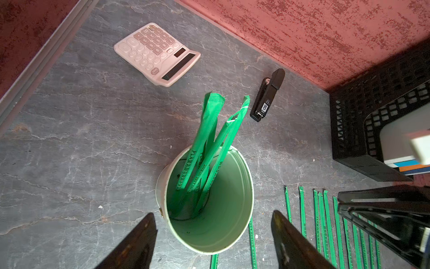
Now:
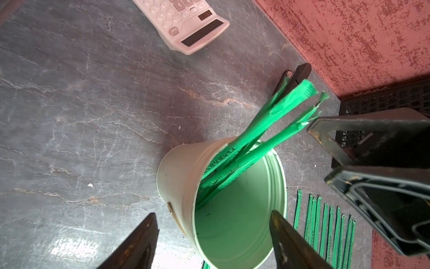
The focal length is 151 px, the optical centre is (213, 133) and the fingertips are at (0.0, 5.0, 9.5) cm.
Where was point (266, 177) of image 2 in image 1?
[239, 173]
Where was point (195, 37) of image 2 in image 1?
[173, 71]
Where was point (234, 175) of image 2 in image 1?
[211, 175]
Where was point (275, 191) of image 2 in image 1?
[246, 184]
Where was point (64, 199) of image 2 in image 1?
[80, 221]
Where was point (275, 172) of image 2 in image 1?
[243, 167]
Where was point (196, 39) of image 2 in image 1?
[173, 73]
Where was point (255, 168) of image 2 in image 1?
[230, 166]
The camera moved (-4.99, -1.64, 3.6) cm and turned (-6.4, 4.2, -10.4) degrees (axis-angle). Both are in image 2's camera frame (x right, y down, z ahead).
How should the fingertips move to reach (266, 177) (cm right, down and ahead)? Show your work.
Same point in image 1: (239, 173)
Lens distortion: small
Without the rotation = (239, 173) rotated by (6.4, -4.2, 10.4) degrees = (221, 158)
Shift in x = 221 - 266 = -45 px
Pixels from centre = 221 - 213 = 8 px
Depth = (focal length × move right - pixels from centre × move ahead) / shift = (151 × (-4.99) - 8 × 3.6) / (-45) = (-753.49 - 28.8) / (-45) = -782.29 / (-45) = 17.4 cm
Right of the camera ≈ 6.1 cm
Down from the camera ≈ 4.8 cm
Offset = (right, down, depth) - fingertips = (6.1, 4.8, 17.4) - (0.0, 5.0, 9.5) = (6.1, -0.2, 7.9) cm
Is that point where the fingertips would close? no
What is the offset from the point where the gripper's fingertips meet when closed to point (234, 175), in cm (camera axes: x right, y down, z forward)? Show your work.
Same point in image 1: (211, 175)
Lens distortion: small
Without the rotation = (211, 175) rotated by (6.4, -4.2, 10.4) degrees = (194, 156)
Shift in x = 194 - 234 = -40 px
Pixels from centre = 194 - 213 = -19 px
Depth = (focal length × move right - pixels from centre × move ahead) / shift = (151 × (-4.99) - (-19) × 3.6) / (-40) = (-753.49 - (-68.4)) / (-40) = -685.09 / (-40) = 17.1 cm
Right of the camera ≈ 2.4 cm
Down from the camera ≈ 4.4 cm
Offset = (right, down, depth) - fingertips = (2.4, 4.4, 17.1) - (0.0, 5.0, 9.5) = (2.4, -0.6, 7.6) cm
Is that point where the fingertips would close? no
